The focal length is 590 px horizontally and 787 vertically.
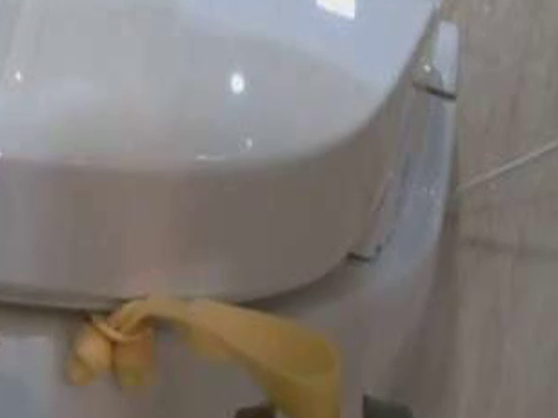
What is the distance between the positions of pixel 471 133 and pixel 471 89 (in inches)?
1.63

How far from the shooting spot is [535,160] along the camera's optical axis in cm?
70.3

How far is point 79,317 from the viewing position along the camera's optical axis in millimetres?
215

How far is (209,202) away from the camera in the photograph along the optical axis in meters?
0.235

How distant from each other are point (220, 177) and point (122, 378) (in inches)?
2.72

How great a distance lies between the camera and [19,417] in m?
0.207

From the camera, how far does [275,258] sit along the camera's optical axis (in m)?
0.274

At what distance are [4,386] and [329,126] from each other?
0.562 feet

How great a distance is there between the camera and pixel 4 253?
19.8 cm

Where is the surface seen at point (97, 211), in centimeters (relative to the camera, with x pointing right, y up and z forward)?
(-6.4, -0.1, 20.9)

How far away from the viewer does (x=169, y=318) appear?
21.4 cm

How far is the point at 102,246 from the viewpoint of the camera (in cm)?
21.2

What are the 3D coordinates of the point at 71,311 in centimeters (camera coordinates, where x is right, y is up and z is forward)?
(-7.5, -2.8, 21.4)

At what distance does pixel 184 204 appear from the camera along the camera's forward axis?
22.8 centimetres

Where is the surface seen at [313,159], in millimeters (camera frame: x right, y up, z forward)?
(16, 18, 276)
